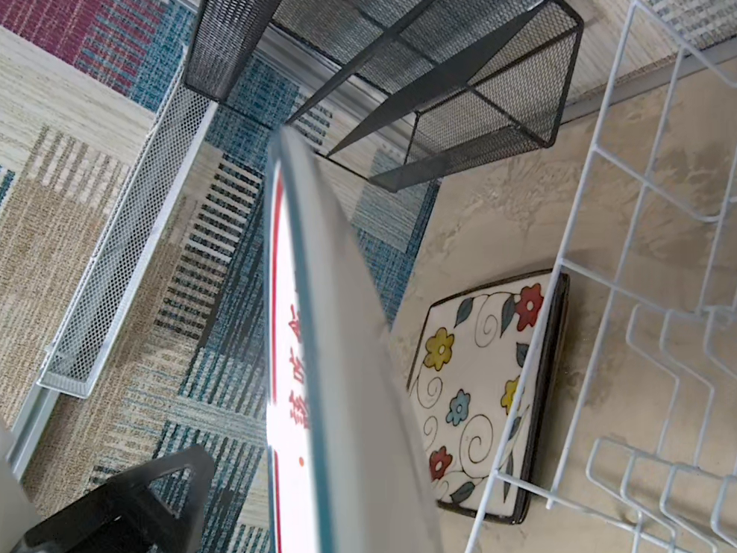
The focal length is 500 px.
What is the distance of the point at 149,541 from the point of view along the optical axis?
30.6cm

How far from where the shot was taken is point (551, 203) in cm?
54.7

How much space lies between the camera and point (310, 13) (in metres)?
0.69

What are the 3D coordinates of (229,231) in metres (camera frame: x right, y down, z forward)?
(-0.193, -0.056, 0.761)

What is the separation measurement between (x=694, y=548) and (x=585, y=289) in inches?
8.84

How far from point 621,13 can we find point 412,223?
456mm

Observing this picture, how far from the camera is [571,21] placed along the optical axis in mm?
479

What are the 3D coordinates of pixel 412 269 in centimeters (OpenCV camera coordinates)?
(7.4, -0.7, 79.1)

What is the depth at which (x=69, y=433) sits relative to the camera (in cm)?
67.7

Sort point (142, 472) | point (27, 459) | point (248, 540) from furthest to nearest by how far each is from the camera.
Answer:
point (248, 540), point (27, 459), point (142, 472)

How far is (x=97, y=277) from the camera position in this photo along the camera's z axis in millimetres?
660

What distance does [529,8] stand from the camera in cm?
48.5

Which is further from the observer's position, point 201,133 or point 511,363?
point 201,133

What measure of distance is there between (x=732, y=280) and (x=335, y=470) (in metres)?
0.38

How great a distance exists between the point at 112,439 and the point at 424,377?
1.411 ft

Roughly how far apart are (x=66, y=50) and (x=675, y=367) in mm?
758

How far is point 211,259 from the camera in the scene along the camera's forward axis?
75.0cm

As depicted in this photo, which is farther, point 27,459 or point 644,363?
point 27,459

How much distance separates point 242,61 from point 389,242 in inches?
15.08

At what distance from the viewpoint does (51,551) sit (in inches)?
8.24

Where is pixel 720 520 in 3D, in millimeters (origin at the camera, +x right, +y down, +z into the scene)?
(220, 142, 279)

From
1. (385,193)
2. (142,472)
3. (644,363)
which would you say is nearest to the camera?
(142,472)

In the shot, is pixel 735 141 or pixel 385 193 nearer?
pixel 735 141
